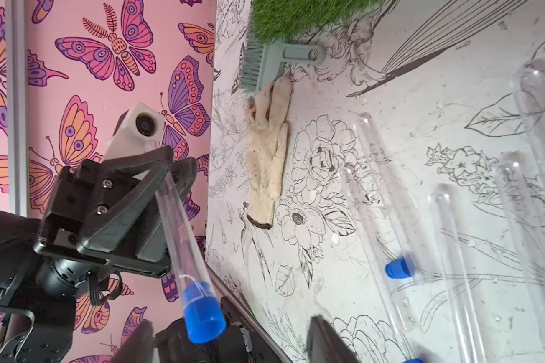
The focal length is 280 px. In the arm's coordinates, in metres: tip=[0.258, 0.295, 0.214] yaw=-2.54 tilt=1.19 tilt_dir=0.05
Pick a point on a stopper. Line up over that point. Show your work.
Stopper: at (201, 321)
Going straight down, the gripper lands at: (521, 269)
Error right in the picture ≈ -0.023 m
Error up in the picture ≈ -0.004 m
Picture right, in the arm's axes = (cos(yaw), sin(yaw)) = (cos(-2.54), sin(-2.54)) = (-0.824, -0.566)
Picture up, in the arm's axes = (-sin(yaw), cos(yaw)) = (0.566, -0.824)
Move = error right · picture right + error up · picture up = -0.023 · (-0.824, -0.566) + (-0.004) · (0.566, -0.824) = (0.017, 0.016) m
Goal = tip + move = (0.258, 0.295) + (0.017, 0.016) = (0.275, 0.311) m
Length of the move = √(0.017² + 0.016²) = 0.023 m
Already lined up (within 0.02 m)? 0.023 ≥ 0.02, so no
